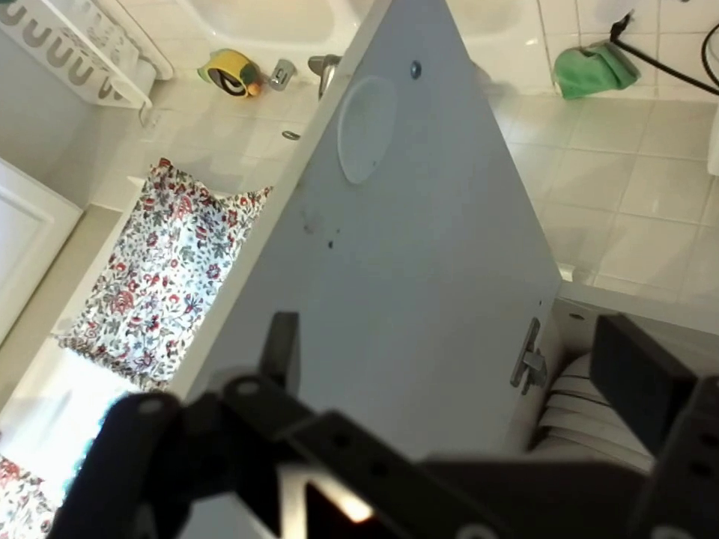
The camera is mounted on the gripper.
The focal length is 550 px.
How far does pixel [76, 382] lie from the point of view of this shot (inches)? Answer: Approx. 48.1 in
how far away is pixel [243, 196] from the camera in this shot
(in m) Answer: Approx. 1.186 m
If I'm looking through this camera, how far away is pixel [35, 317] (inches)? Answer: Approx. 54.6 in
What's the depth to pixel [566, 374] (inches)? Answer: Approx. 25.5 in
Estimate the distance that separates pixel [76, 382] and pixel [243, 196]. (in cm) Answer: Approx. 56.8 cm
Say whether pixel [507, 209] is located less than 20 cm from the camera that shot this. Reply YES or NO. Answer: NO
